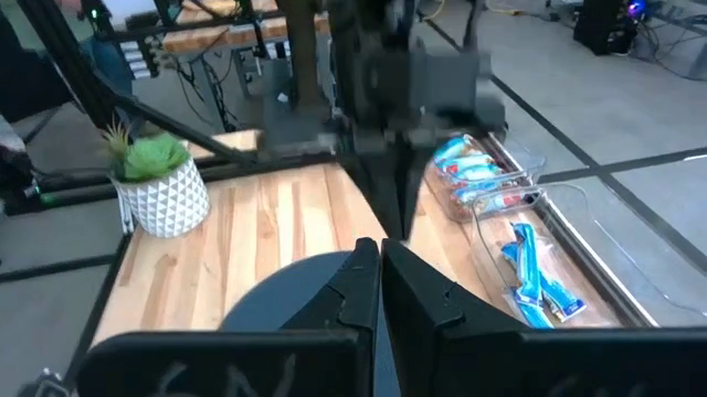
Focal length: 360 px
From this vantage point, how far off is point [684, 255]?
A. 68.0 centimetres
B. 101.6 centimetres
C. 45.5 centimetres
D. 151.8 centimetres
D
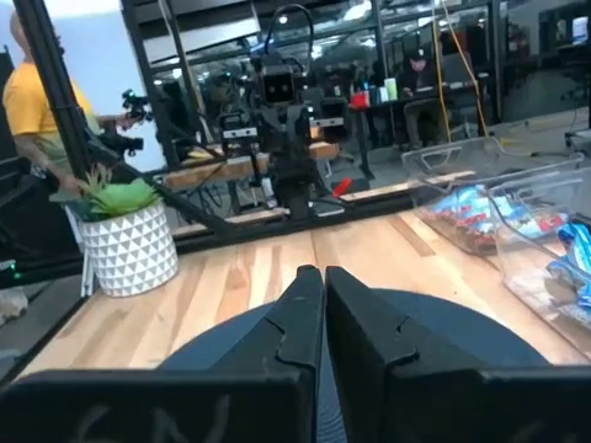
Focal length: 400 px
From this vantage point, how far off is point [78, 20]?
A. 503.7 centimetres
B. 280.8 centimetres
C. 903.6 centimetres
B
